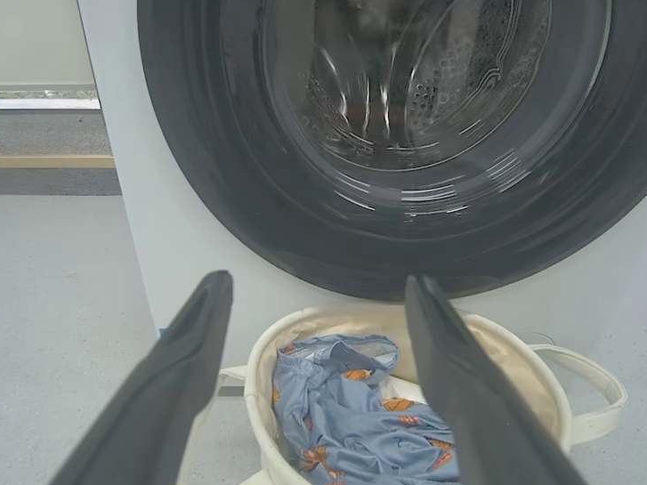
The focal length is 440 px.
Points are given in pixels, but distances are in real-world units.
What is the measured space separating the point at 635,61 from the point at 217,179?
0.372m

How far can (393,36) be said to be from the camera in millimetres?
696

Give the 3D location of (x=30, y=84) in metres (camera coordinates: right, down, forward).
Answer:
(-0.799, -0.429, 1.184)

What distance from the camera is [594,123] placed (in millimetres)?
389

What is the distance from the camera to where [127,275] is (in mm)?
880

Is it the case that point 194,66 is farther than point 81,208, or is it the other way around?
point 81,208

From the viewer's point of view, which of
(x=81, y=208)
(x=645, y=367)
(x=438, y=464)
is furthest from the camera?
(x=81, y=208)

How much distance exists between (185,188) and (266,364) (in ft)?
0.645

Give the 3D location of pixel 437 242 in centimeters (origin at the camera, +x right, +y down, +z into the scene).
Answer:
(11.5, 0.1, 44.7)

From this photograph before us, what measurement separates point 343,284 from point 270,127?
177mm

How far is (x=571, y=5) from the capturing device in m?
0.372

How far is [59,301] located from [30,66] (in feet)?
2.400

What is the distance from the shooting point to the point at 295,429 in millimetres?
431

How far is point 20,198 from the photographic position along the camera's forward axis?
1.154 m

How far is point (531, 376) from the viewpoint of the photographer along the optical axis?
0.446 m

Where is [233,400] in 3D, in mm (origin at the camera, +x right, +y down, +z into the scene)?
(-128, 224, 627)

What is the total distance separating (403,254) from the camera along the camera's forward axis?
452 millimetres

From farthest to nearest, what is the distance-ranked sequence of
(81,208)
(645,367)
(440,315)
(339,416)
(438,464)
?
(81,208) → (645,367) → (339,416) → (438,464) → (440,315)

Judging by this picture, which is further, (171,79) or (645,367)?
(645,367)

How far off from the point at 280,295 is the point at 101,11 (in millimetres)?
328

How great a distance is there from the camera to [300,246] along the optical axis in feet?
1.455

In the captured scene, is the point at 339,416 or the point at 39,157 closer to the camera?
the point at 339,416

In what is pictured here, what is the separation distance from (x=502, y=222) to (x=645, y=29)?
0.197 meters
